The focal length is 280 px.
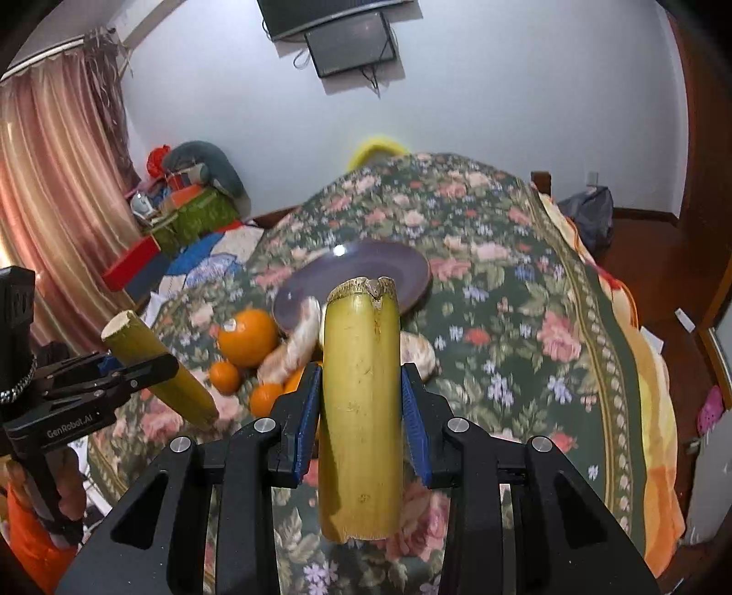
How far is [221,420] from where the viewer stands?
0.236 meters

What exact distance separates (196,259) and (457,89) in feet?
4.630

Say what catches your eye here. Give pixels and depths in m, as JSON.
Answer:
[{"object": "green stalk", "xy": [137, 348], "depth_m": 0.148}, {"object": "yellow cane stalk", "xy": [362, 394], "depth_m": 0.098}]

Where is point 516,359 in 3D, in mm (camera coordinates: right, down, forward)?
(140, 49, 218)

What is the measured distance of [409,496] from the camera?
152 millimetres

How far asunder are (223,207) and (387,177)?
1.401 metres

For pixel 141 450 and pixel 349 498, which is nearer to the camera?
pixel 349 498

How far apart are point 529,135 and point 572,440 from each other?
5.000 feet

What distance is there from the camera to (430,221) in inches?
18.12

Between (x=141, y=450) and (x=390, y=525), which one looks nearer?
(x=390, y=525)

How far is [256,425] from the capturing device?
7.6cm

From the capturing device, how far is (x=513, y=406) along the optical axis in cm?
18.9

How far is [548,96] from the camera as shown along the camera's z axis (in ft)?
2.902

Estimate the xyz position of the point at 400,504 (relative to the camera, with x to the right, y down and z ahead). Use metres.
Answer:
(0.017, 0.078, 0.089)

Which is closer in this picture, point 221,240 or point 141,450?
point 141,450

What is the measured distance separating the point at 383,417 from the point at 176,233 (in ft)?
5.801

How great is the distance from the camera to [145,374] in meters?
0.139

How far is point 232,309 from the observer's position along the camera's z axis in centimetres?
37.4
